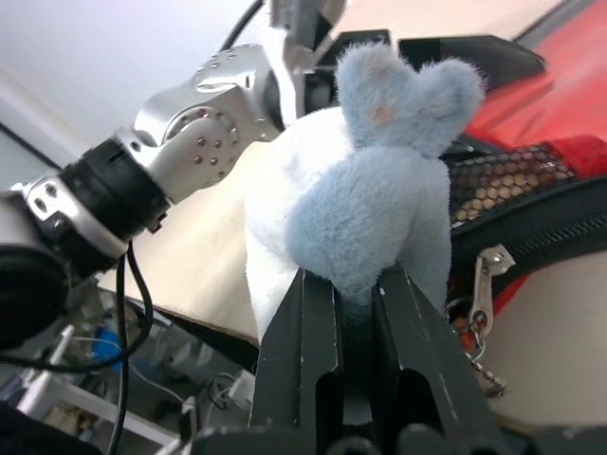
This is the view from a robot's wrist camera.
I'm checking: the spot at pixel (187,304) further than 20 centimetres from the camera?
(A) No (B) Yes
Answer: B
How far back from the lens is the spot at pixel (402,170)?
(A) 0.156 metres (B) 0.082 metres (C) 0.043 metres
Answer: B
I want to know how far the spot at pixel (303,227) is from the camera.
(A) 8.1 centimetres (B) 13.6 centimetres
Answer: A
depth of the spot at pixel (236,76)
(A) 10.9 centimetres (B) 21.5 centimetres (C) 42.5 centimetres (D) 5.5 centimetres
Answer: B
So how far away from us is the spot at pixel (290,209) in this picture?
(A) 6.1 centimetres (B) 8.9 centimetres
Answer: B
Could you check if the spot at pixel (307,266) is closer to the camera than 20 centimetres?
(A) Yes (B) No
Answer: A
